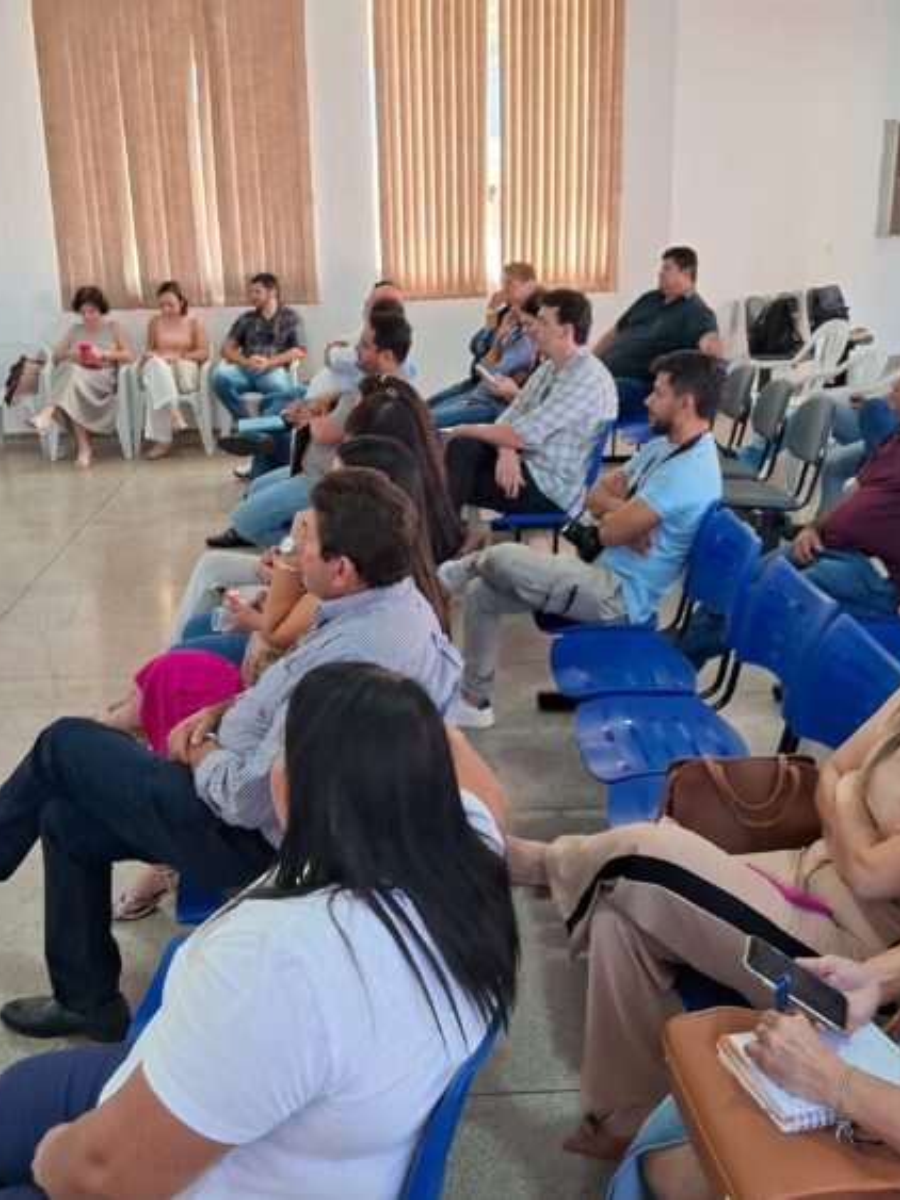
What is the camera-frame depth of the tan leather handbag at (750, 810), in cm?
236.6
